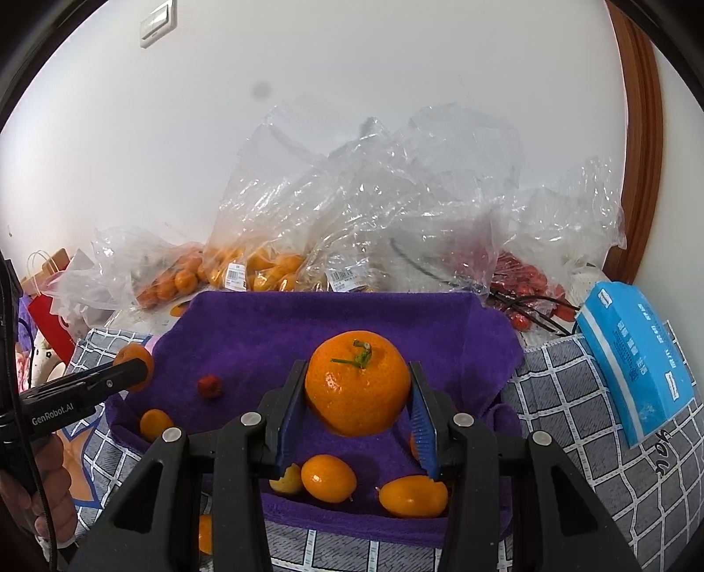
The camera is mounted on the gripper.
**Would a 2cm slot accommodate the stemmed mandarin widthwise?**
no

**Of the two, the small red fruit and the stemmed mandarin, which is closest to the camera?**
the stemmed mandarin

